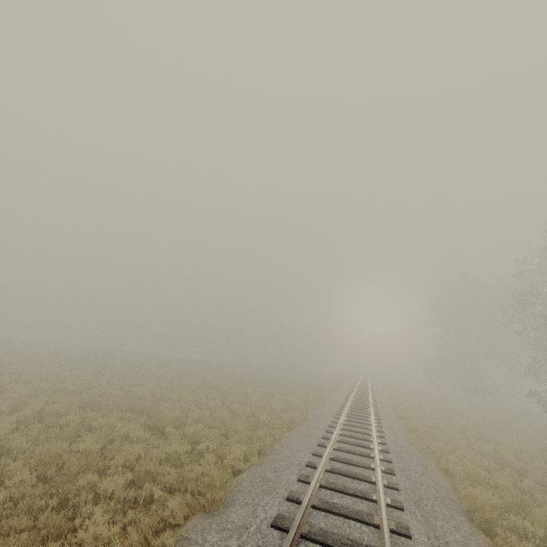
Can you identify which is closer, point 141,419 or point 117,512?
point 117,512

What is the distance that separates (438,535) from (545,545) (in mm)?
3076

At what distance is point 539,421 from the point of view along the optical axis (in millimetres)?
26031

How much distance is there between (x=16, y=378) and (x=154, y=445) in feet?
40.7

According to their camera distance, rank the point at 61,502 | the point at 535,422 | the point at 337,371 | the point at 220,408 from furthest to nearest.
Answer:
the point at 337,371, the point at 535,422, the point at 220,408, the point at 61,502

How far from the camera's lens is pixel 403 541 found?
5133 mm

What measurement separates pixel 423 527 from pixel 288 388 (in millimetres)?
22933

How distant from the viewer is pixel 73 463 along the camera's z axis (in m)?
6.70

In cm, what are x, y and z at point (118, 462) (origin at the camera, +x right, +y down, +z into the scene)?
(-428, 522, 755)

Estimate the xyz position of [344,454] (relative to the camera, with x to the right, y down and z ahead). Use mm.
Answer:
(2467, 6248, 9453)

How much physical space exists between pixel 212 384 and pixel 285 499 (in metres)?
18.4

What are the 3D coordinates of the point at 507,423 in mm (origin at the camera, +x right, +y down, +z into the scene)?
(18923, 12143, 22141)

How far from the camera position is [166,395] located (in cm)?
1575

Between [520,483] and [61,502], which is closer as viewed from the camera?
[61,502]

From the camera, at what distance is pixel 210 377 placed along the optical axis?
26.8 metres

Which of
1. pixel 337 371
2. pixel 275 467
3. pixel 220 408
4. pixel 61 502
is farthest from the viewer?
pixel 337 371

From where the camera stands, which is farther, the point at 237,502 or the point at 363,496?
the point at 363,496

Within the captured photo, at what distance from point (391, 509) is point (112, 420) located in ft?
32.7

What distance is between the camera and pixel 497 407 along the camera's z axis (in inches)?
1292

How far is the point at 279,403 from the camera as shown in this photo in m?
17.6

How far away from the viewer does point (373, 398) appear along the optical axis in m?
24.8

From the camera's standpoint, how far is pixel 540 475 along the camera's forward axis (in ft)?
32.9
